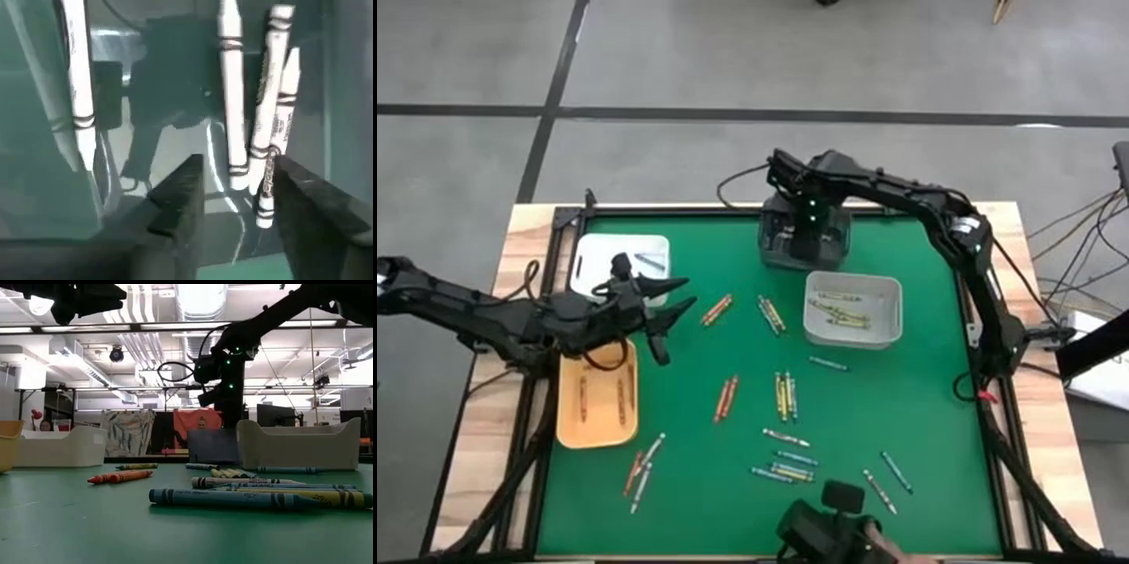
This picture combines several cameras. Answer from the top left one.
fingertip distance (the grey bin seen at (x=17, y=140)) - 0.114 m
